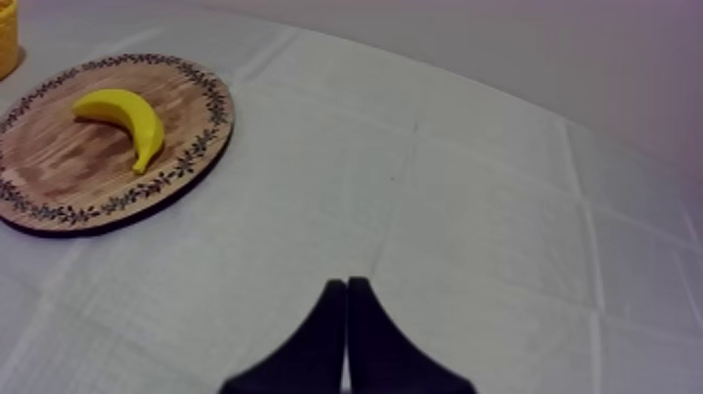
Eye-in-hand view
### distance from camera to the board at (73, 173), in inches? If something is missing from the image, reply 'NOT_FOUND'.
12.2 inches

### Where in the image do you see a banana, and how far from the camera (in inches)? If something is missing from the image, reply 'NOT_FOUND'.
(120, 115), 13.8 inches

